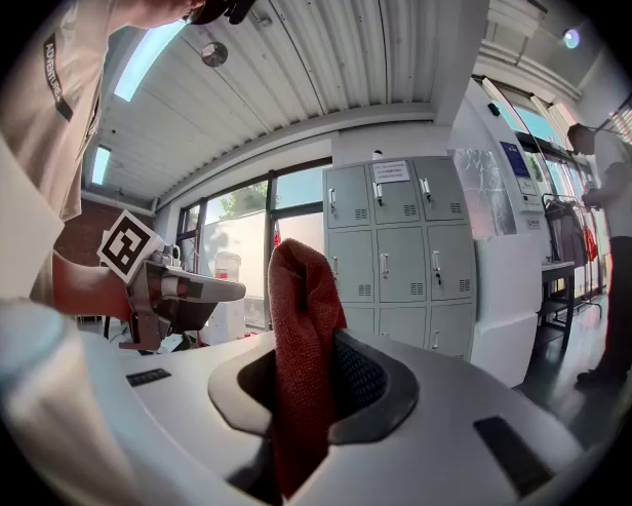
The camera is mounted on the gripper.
The estimated depth of the red cloth seen at x=301, y=338 from the camera is 8.4 centimeters.
The estimated depth of the spot at x=318, y=312 from the camera is 9.9 centimeters.
The estimated depth of the spot at x=384, y=284 from the camera is 82.2 centimeters.
The estimated depth of the spot at x=346, y=129 from the camera is 149.8 centimeters.
The estimated depth of the spot at x=277, y=293 from the camera is 10.1 centimeters.
